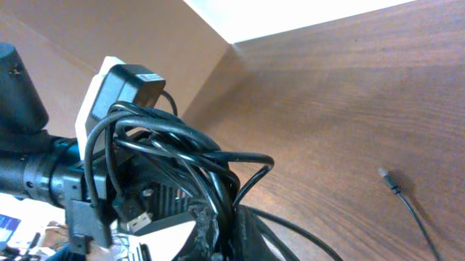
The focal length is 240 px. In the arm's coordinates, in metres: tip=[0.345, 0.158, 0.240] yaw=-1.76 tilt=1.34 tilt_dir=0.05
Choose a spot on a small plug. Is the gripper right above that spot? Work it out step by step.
Small plug: at (391, 184)
Spot straight below the gripper: (229, 216)
Offset right in the picture ≈ 0.033 m
Offset up in the picture ≈ 0.118 m
Picture right, in the arm's axes = (cos(yaw), sin(yaw)) = (cos(-1.76), sin(-1.76)) = (-0.188, -0.982)
Picture up, in the arm's axes = (-sin(yaw), cos(yaw)) = (0.982, -0.188)
Move = offset right · picture right + offset up · picture up = 0.033 · (-0.188, -0.982) + 0.118 · (0.982, -0.188) = (0.110, -0.055) m
New position = tip + move = (0.345, 0.158) + (0.110, -0.055) = (0.455, 0.103) m
Distance to move = √(0.110² + (-0.055)²) = 0.123 m
Lined up (within 0.02 m)? 0.123 ≥ 0.02, so no
